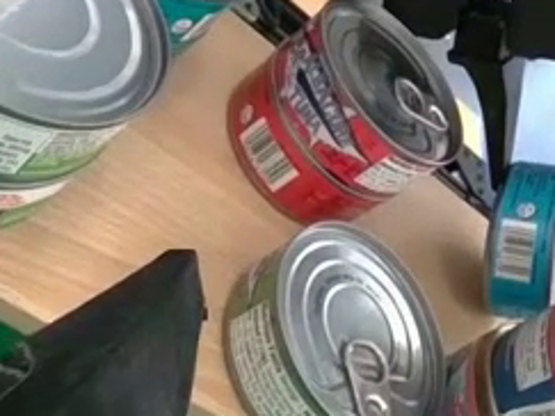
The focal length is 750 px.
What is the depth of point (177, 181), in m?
0.293
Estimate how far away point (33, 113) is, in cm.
18.1
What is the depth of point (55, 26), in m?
0.199
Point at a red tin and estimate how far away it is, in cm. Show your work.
Pixel: (339, 106)
Opposite edges: (306, 30), (427, 173)
Size in pixels = √((427 - 306)² + (173 - 30)²) = 187 px
Actual size ≈ 7.7 cm
Distance = focal length · actual size / size in pixels = 750 · 7.7 / 187 = 30.9 cm
